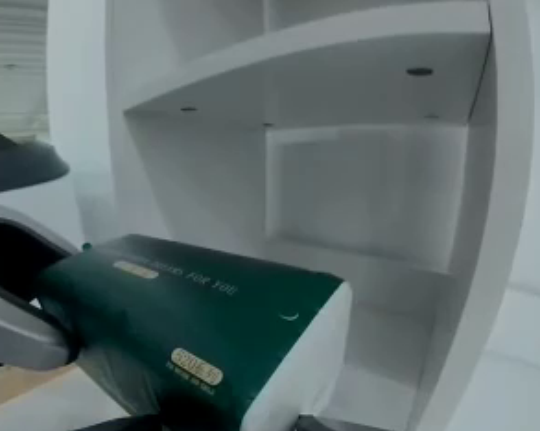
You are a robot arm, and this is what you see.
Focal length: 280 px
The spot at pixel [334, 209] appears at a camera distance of 15.5 inches.
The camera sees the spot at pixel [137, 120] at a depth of 9.5 inches.
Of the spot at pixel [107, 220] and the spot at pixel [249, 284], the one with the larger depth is the spot at pixel [107, 220].
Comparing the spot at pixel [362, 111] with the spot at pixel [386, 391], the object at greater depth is the spot at pixel [362, 111].
